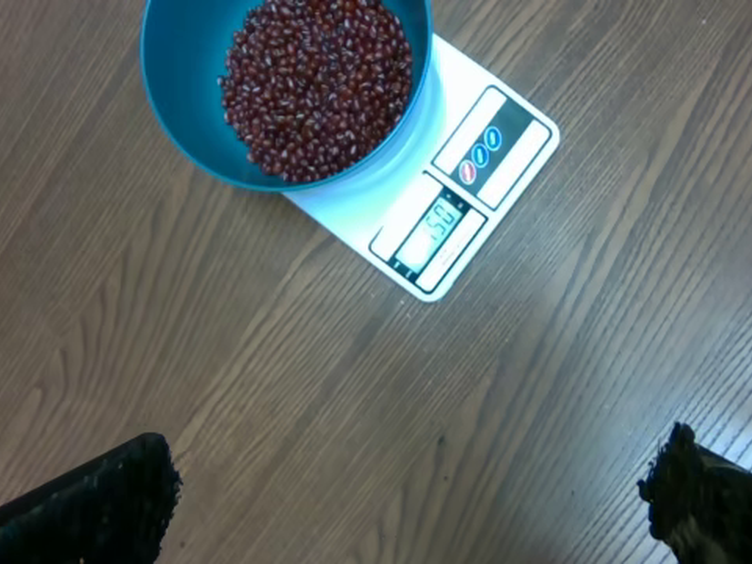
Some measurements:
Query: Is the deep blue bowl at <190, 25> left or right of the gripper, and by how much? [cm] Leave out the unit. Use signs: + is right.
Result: -14.5
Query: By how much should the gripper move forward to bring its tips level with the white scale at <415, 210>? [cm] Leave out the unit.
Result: 26.9
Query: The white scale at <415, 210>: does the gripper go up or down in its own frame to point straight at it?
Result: down
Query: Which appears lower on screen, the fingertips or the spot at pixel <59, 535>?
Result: the spot at pixel <59, 535>
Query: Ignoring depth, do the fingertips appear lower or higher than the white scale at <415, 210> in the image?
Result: lower
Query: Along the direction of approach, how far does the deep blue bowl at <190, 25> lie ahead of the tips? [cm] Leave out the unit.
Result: 28.0
